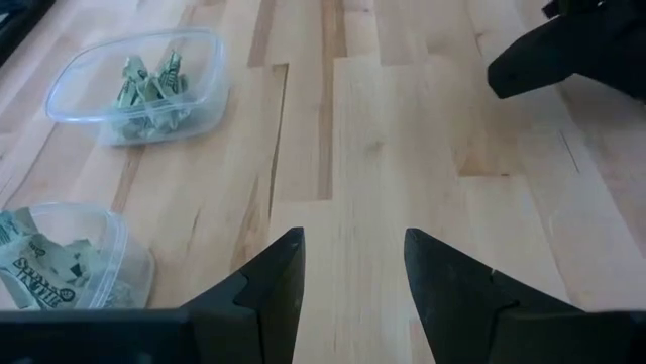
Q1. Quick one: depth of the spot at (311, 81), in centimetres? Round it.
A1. The spot at (311, 81) sits about 30 centimetres away.

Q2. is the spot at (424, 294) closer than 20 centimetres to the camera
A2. yes

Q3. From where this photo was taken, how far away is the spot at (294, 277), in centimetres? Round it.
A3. Around 8 centimetres.

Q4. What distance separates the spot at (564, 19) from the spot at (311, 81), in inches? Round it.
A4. About 7 inches, straight-line.

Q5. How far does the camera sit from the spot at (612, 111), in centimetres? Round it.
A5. Around 23 centimetres.

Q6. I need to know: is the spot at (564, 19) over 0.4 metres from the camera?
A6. no

